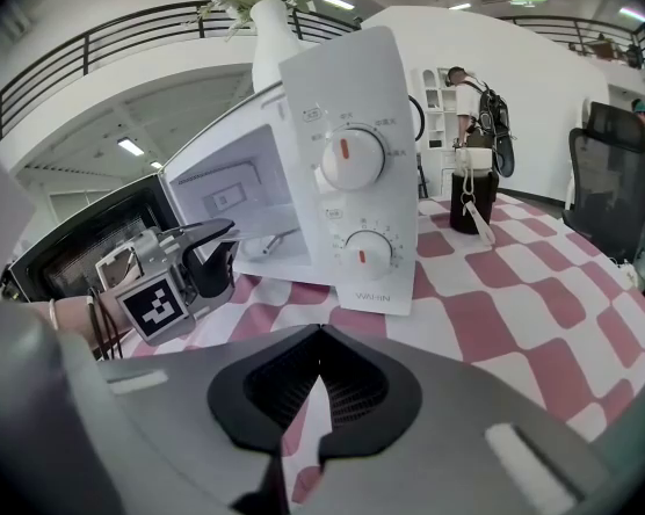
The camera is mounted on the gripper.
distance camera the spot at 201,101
approx. 1988 mm
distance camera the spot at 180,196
approx. 280 mm
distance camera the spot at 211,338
approx. 221 mm
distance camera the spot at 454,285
approx. 195 mm
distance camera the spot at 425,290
approx. 204 mm
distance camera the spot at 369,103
approx. 78 mm
